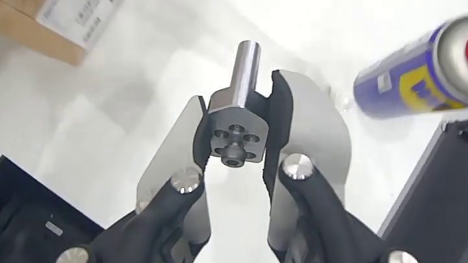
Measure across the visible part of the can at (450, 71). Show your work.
Real size ≈ 5.8 cm
Edge pixels: (439, 26), (460, 108)
Size in the image = sqrt((460 - 439)^2 + (108 - 26)^2) = 85 px
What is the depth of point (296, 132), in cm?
9.8
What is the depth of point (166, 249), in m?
0.077
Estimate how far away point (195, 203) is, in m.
0.085
